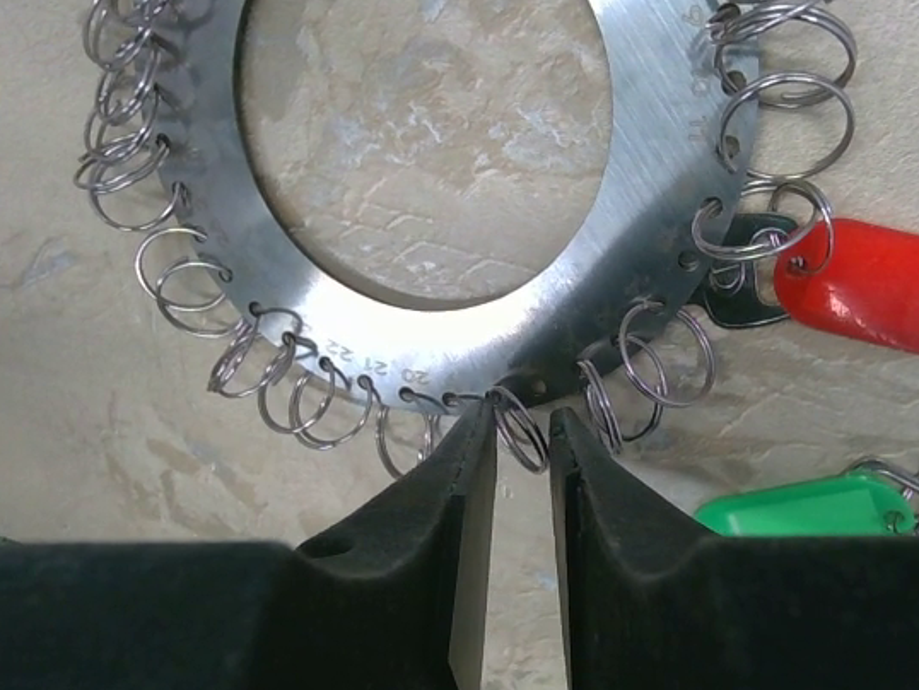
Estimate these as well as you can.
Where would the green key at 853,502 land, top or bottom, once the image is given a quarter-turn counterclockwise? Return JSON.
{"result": "top"}
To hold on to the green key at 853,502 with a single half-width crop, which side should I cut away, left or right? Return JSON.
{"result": "left"}
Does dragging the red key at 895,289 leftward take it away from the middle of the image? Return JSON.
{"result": "no"}
